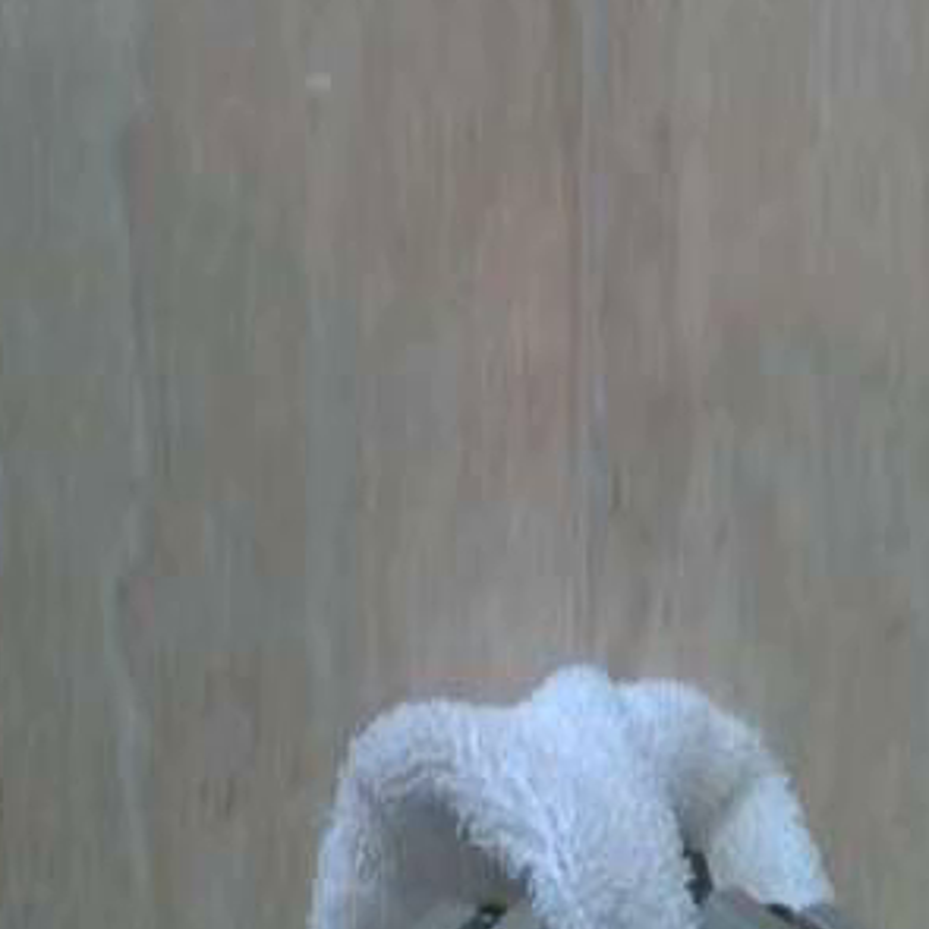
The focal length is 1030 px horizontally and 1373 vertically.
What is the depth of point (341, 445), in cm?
24.7
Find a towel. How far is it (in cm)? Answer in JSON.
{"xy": [568, 801], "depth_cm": 16.0}
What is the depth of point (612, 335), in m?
0.243
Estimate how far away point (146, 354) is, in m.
0.248
